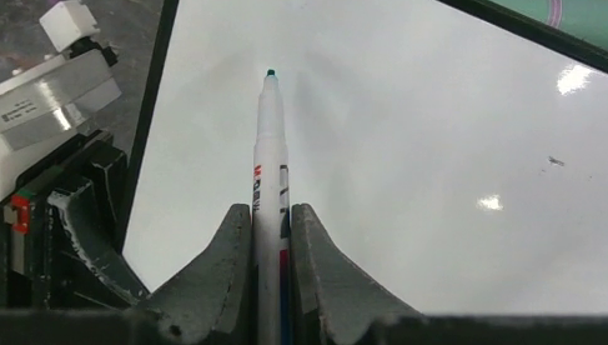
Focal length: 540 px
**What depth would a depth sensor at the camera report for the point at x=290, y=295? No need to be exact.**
By my estimate, the point at x=290, y=295 is 11 centimeters from the camera.

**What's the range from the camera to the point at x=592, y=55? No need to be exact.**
The depth of the point at x=592, y=55 is 18 centimeters.

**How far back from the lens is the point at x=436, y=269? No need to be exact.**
From where the picture was taken, the point at x=436, y=269 is about 23 centimeters away.

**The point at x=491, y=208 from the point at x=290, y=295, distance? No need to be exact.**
Measured point to point, the point at x=491, y=208 and the point at x=290, y=295 are 12 centimeters apart.

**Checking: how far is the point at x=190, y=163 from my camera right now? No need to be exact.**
The point at x=190, y=163 appears at a camera distance of 24 centimeters.

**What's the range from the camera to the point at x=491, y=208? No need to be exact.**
From where the picture was taken, the point at x=491, y=208 is about 21 centimeters away.

